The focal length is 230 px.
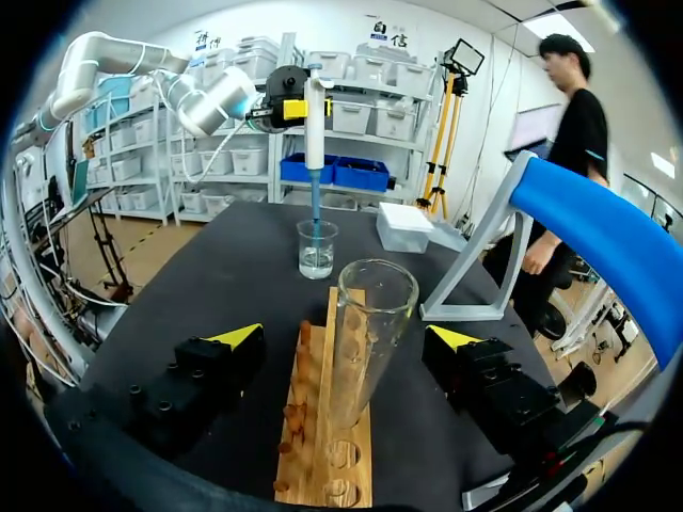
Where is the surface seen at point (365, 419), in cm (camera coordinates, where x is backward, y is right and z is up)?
(-11.9, 1.3, -11.5)

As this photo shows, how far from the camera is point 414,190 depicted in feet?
5.74

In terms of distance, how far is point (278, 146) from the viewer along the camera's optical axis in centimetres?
158.8

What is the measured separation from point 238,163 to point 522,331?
6.775ft

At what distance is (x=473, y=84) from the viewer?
161.1cm

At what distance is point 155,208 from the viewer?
1.96m

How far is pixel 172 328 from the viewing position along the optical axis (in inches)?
9.19

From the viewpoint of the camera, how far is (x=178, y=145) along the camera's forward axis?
1.86 meters

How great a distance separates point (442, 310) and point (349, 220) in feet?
1.18

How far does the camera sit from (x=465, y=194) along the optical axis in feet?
7.42

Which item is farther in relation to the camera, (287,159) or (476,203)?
(476,203)

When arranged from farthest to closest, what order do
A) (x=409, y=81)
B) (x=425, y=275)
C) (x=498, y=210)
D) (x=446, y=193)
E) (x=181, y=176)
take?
(x=446, y=193), (x=181, y=176), (x=409, y=81), (x=425, y=275), (x=498, y=210)

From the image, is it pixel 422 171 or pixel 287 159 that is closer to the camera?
pixel 422 171

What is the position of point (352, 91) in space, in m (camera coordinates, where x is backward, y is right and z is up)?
(-1.625, 0.058, 1.388)

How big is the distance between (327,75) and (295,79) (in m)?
1.42

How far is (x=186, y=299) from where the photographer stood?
28.4 cm

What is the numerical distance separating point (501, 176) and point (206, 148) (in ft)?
11.21

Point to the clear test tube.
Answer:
(368,330)
